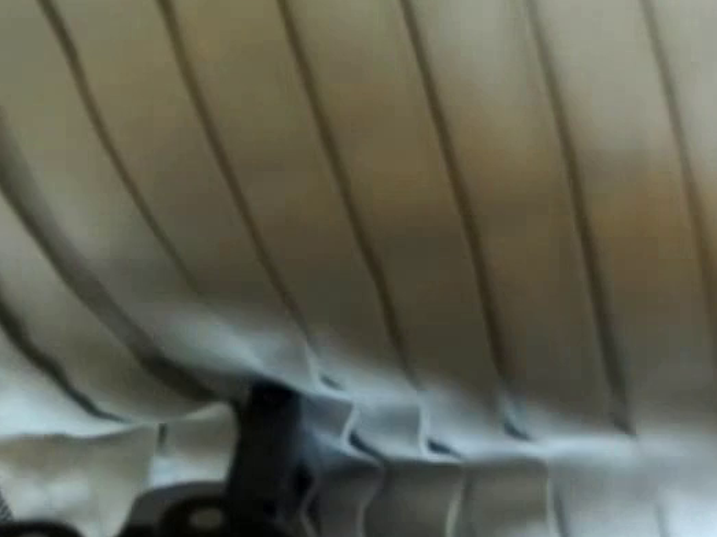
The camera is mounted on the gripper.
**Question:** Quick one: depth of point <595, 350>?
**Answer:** 0.145m

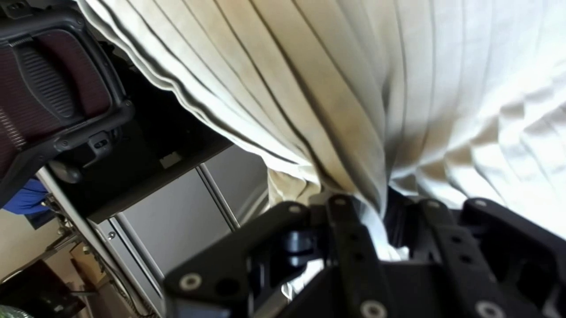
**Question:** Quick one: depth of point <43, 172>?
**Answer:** 1.075m

